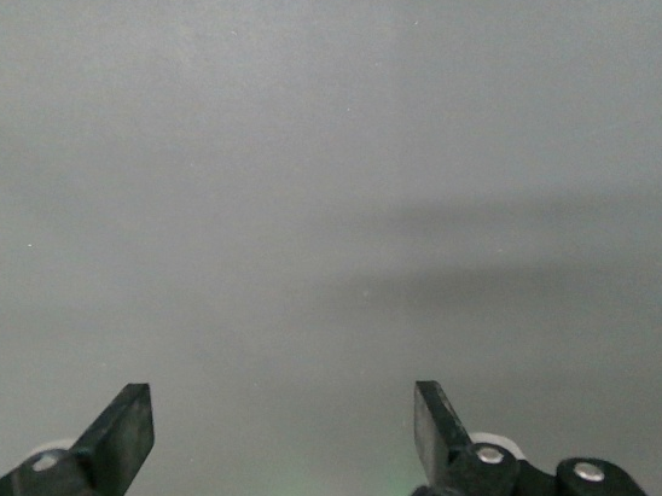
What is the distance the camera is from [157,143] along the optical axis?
495 millimetres

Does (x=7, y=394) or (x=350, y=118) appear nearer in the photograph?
(x=350, y=118)

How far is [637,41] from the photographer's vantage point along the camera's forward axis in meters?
0.456

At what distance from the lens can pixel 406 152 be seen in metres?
0.493

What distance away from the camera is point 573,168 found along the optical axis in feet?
1.621

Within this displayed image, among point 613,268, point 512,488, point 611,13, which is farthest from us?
point 613,268

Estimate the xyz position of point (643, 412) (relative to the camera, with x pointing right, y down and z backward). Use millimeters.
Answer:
(379, 199, -582)

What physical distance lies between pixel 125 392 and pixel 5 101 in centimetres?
49.0

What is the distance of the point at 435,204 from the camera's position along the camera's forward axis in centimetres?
50.9

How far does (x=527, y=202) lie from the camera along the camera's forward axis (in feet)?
1.661

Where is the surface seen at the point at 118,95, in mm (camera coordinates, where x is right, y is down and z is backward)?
(-224, -161, -481)

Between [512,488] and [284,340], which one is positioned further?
[284,340]

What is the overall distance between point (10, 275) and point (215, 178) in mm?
285

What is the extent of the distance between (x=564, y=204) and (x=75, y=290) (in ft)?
1.859

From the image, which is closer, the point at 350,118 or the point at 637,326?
the point at 350,118

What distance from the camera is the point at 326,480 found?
62.8cm

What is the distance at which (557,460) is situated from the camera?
607 mm

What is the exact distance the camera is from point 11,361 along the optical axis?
58.2cm

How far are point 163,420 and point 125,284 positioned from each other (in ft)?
0.632

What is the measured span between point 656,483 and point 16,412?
83.5 cm

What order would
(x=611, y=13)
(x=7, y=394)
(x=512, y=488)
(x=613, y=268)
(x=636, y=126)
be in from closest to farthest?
(x=512, y=488) → (x=611, y=13) → (x=636, y=126) → (x=613, y=268) → (x=7, y=394)

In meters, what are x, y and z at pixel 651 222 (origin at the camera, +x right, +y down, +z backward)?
(0.344, -0.027, -0.510)

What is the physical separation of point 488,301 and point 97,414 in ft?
1.691
